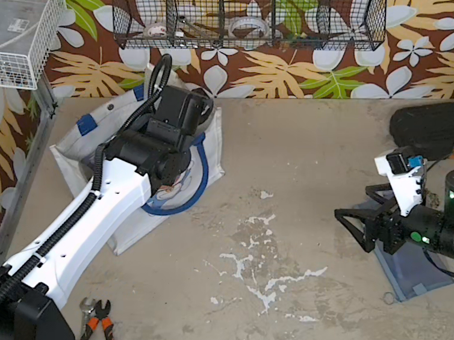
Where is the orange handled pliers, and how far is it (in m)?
(101, 310), 0.872 m
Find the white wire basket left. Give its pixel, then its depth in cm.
(2, 22), 88.1 cm
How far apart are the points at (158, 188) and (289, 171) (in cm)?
56.6
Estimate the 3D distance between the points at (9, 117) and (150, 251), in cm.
48.7
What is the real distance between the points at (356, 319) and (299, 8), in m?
0.681
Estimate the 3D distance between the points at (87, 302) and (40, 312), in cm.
50.7
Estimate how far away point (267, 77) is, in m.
1.207
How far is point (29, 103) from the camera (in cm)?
118.5
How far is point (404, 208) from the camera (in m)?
0.630
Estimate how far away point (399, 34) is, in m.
1.101
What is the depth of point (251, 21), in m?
1.003
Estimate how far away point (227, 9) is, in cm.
100.9
